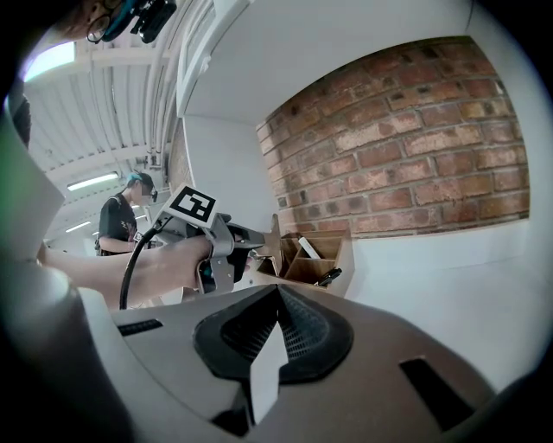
Question: I need to know which of point (238, 299) and point (332, 183) is farther from the camera.
Answer: point (332, 183)

Question: I need to know which of point (162, 191) and point (366, 195) is farther from the camera.
Answer: point (162, 191)

Question: What's the as-the-crow-flies distance from point (241, 210) to point (366, 195)? Use inches.
Answer: 13.5 in

Question: From the camera, how far is point (209, 162)? Use inches.
Answer: 11.3 in

Question: What's the length of the vector from point (238, 299) to point (209, 162)? Use inches.
Answer: 12.7 in

